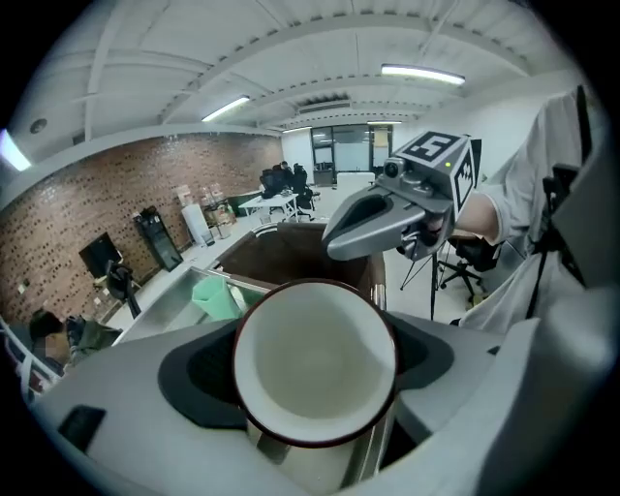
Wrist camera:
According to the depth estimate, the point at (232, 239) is 2.61 m from the camera.
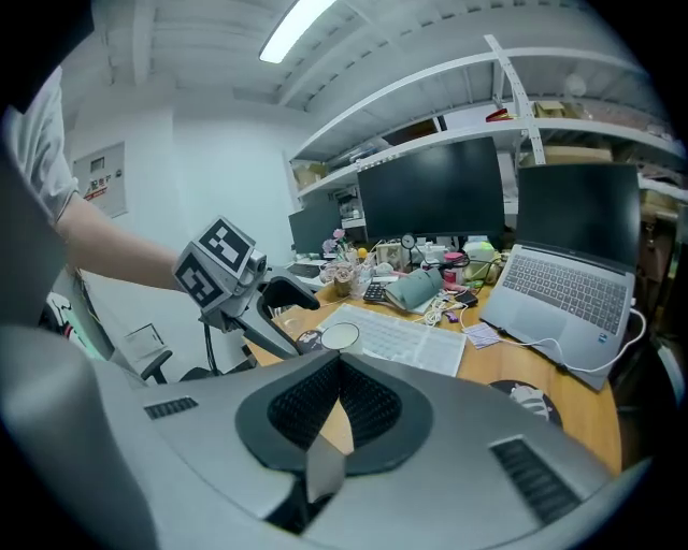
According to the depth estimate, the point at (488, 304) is 0.34 m from the camera.
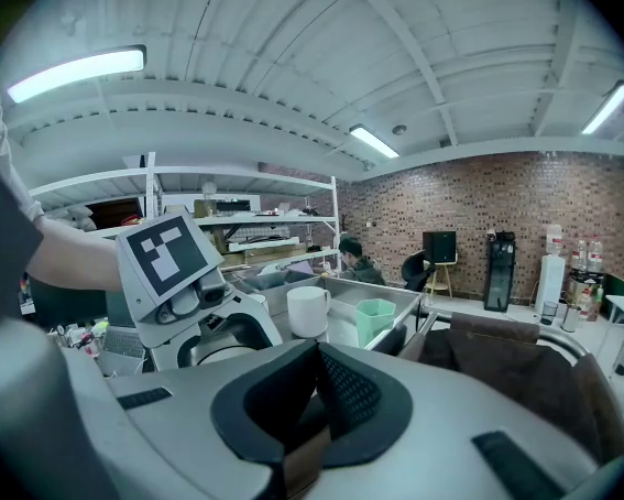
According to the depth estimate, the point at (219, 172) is 1.21 m from the camera.
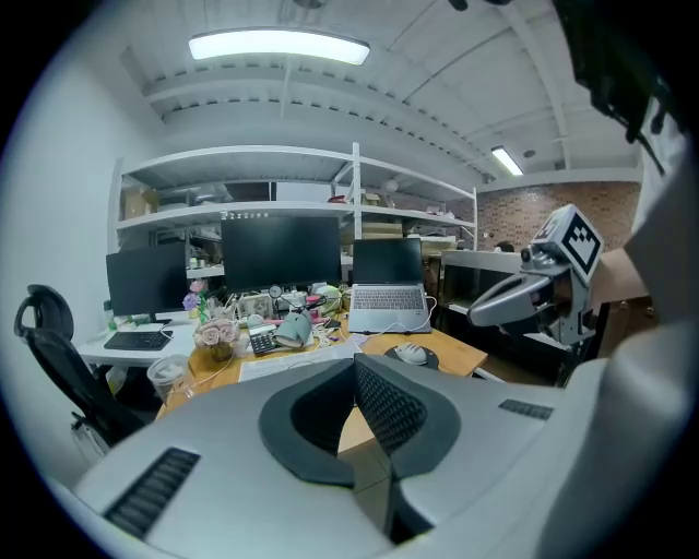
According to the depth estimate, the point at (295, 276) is 0.81 m from the camera.
